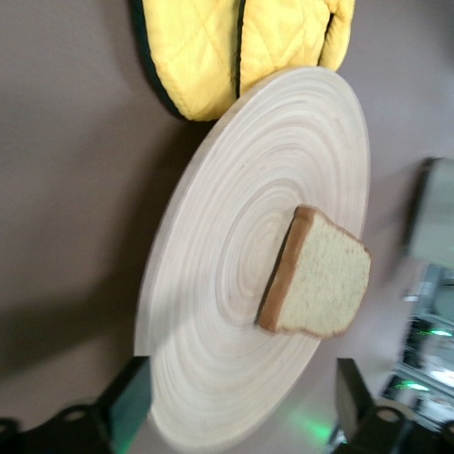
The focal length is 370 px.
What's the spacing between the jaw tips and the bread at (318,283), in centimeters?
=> Around 19.5 cm to the bread at (318,283).
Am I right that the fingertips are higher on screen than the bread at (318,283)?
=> No.
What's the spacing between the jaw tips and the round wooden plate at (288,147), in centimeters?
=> Around 16.4 cm to the round wooden plate at (288,147).
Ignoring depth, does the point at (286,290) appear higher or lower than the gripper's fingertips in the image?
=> In the image, the point at (286,290) appears higher than the gripper's fingertips.
